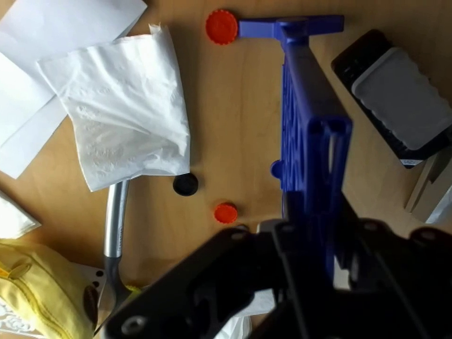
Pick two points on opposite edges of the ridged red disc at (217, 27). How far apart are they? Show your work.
True size ≈ 3.2 cm
Endpoints: (205, 27), (238, 27)
Size in pixels = 238 - 205 = 33 px
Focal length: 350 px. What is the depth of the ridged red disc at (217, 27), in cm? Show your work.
Depth = focal length * true size / size in pixels = 350 * 3.2 / 33 = 33.9 cm
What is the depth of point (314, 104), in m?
0.133
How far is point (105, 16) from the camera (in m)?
0.319
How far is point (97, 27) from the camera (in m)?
0.324
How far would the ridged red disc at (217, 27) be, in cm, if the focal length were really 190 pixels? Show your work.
Depth = focal length * true size / size in pixels = 190 * 3.2 / 33 = 18.4 cm
